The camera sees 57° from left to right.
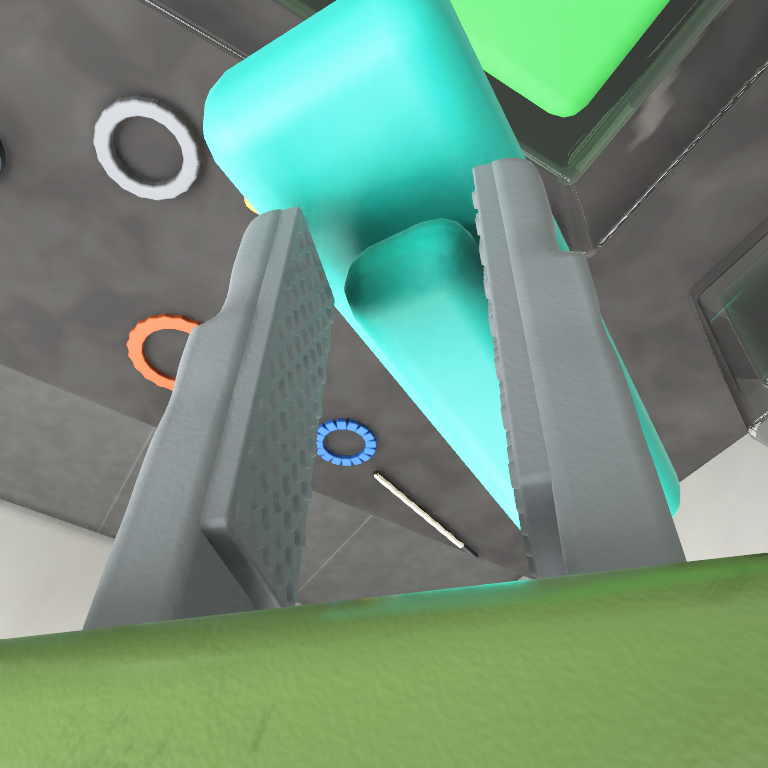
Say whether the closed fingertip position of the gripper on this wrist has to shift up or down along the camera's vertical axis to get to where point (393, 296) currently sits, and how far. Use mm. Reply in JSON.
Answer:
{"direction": "down", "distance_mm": 20}

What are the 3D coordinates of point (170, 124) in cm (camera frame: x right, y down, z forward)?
(-12.3, -14.9, 40.9)

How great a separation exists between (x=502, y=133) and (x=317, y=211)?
38mm

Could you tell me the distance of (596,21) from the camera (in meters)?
0.302

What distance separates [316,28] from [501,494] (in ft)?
0.377

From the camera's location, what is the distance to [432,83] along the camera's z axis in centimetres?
12.0

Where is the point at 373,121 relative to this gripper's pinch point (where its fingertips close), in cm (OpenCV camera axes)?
(-0.5, -1.0, -1.7)

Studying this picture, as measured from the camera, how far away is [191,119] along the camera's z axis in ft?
1.362

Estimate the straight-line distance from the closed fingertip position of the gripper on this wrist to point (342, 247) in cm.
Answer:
1.4

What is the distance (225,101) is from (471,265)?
0.053m

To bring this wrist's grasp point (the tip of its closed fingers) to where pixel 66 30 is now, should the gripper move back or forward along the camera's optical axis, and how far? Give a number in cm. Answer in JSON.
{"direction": "forward", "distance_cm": 24.4}

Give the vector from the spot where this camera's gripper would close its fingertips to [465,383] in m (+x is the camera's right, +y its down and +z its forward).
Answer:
(0.014, 0.036, 0.006)

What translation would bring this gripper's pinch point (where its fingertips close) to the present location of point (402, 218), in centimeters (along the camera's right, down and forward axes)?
(0.1, 0.4, -0.2)

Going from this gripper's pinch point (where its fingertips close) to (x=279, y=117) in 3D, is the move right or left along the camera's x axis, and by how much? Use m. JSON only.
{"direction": "left", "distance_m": 0.021}

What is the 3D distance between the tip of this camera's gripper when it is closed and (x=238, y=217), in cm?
33.7

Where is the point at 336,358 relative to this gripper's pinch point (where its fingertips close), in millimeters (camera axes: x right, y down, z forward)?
(-39, 17, 390)

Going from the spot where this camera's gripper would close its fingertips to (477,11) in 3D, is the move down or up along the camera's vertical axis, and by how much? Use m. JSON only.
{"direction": "up", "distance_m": 0.122}

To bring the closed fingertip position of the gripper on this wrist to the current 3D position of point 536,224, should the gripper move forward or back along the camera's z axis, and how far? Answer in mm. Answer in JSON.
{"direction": "back", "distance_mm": 38}

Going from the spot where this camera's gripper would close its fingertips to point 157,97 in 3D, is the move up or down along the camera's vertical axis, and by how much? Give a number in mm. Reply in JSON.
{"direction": "up", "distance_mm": 128}

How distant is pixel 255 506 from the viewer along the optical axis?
0.084m
